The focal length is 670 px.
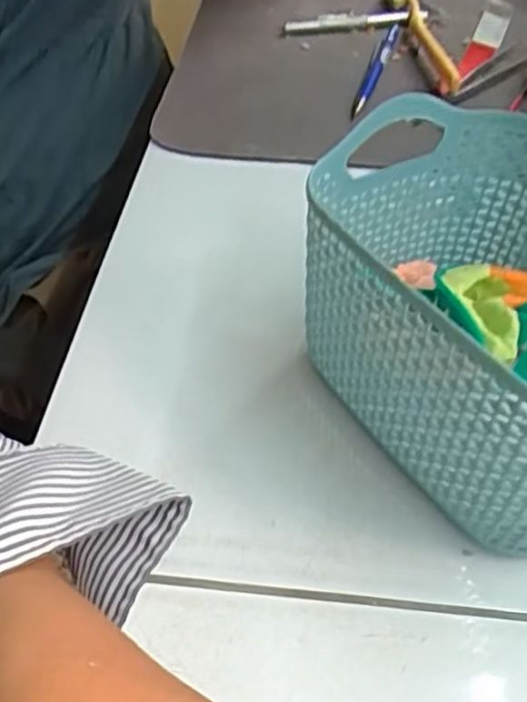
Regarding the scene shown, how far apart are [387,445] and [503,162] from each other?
0.133 metres

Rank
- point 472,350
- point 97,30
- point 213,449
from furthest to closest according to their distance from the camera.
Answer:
point 97,30 > point 213,449 > point 472,350

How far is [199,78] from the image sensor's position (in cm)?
56.2

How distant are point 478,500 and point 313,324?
0.103 m

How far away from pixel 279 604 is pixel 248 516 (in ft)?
0.134

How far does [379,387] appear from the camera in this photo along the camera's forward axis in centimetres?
26.3

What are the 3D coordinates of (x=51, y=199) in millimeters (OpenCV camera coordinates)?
(-192, -125, 654)

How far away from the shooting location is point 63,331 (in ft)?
1.931

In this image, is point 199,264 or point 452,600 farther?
point 199,264

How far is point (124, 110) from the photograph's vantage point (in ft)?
2.197

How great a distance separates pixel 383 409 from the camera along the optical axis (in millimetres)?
266

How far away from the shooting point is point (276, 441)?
292mm

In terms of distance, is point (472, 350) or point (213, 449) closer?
point (472, 350)

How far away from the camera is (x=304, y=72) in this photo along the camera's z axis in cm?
58.1

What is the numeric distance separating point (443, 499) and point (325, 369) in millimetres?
79

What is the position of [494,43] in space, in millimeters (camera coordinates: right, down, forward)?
(159, -200, 550)

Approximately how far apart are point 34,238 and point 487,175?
1.489ft

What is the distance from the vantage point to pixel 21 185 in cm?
63.7

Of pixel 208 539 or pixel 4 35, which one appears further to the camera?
pixel 4 35

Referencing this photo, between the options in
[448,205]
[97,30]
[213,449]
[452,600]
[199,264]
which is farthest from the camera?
[97,30]

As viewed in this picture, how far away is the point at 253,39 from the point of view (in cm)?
62.5

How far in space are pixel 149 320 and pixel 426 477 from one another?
6.23 inches

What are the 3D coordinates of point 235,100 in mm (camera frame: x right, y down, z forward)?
(-21, -167, 545)
